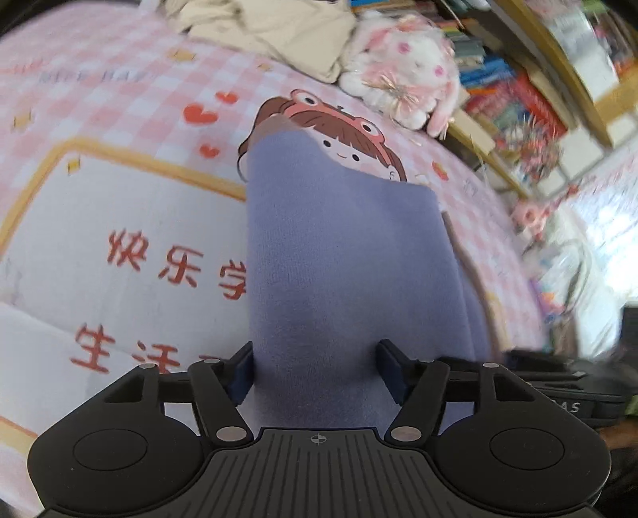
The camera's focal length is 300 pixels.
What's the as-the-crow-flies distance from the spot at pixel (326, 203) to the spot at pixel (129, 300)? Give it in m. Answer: 0.13 meters or so.
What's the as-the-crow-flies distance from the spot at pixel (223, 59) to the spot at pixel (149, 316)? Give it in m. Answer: 0.33 meters or so.
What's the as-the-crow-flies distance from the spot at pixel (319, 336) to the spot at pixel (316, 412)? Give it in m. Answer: 0.03 meters or so.
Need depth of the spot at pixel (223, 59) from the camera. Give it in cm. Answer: 29 centimeters.
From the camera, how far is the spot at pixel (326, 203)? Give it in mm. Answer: I'd estimate 162 millimeters.
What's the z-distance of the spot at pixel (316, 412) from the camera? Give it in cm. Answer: Roughly 11 centimeters from the viewpoint.
